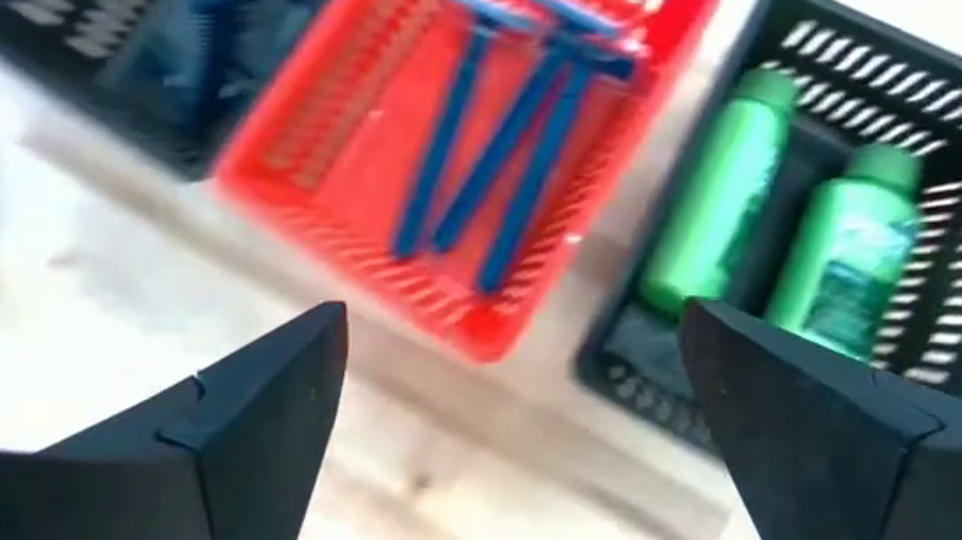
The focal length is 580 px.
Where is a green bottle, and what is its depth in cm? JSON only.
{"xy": [694, 256], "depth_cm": 19.8}
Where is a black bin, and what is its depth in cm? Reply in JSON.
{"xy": [895, 93], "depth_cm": 21.1}
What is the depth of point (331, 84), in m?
0.215
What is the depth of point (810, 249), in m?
0.213
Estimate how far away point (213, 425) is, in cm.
6.2
